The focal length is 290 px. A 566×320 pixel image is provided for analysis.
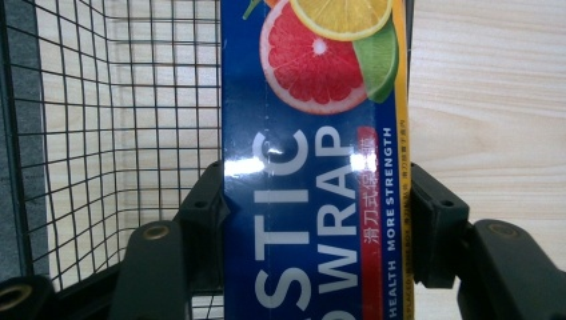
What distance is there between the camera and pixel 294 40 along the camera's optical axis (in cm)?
7.6

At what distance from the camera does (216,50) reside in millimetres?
177

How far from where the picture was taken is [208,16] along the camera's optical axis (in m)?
0.17

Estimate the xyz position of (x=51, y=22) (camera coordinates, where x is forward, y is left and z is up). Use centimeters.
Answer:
(16.5, 13.3, 7.9)

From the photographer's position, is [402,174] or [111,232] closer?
[402,174]

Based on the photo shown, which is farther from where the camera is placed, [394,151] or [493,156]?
[493,156]

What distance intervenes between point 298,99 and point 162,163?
0.446ft

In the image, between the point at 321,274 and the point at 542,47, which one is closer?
the point at 321,274

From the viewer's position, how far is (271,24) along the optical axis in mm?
75

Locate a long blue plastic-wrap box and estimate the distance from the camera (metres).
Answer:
[294, 100], 0.075 metres

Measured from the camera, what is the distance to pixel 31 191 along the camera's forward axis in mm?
804

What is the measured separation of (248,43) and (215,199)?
0.04 metres

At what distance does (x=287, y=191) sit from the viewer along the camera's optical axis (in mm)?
74

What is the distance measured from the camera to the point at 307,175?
0.244 ft

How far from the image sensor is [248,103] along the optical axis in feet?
0.25

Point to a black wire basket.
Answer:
(100, 134)

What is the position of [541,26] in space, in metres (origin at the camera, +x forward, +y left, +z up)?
(0.193, -0.173, 0.090)

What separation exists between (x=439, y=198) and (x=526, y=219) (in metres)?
0.20

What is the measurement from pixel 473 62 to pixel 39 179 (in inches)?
40.09
